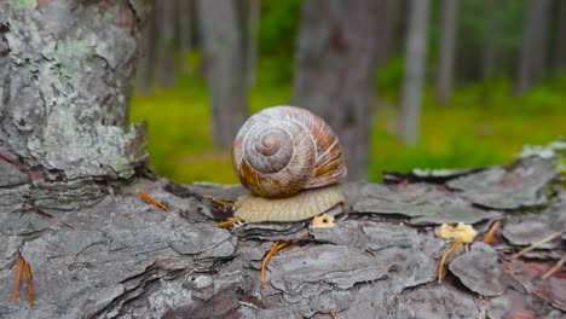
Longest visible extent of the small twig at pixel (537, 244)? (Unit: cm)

1.8 centimetres

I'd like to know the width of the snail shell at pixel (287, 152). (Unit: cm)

3.7 centimetres

